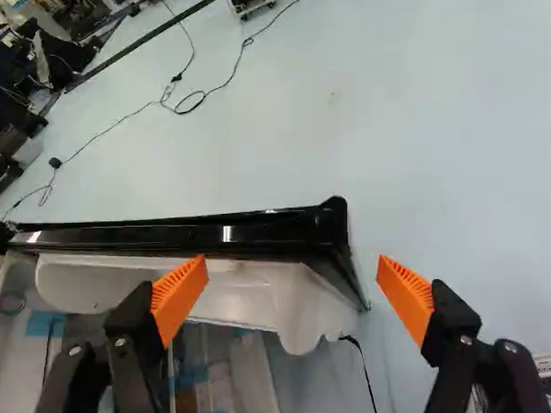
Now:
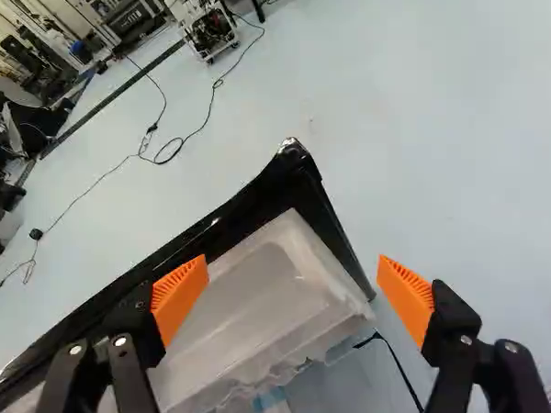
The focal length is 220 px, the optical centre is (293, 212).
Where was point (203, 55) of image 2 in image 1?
[238, 10]
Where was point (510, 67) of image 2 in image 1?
[540, 71]
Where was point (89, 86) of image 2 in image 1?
[120, 27]
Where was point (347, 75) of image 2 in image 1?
[378, 53]
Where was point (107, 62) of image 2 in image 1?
[141, 5]
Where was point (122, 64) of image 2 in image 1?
[156, 9]
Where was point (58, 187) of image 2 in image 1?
[79, 122]
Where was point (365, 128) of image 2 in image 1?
[383, 109]
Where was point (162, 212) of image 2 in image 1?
[175, 159]
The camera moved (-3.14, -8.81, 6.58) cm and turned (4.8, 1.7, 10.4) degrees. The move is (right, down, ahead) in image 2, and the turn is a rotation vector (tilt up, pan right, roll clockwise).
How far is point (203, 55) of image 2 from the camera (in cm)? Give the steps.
In image 1: (238, 10)
Lens distortion: small
Corrected for the turn = (238, 10) rotated by (-4.8, -1.7, -10.4) degrees = (203, 52)
Disparity in y = 52 - 55 = -3 px, too small to triangulate
Estimated depth ≈ 245.1 cm
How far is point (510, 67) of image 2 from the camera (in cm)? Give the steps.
In image 1: (540, 71)
Lens distortion: too large to triangulate
Estimated depth ≈ 107.6 cm
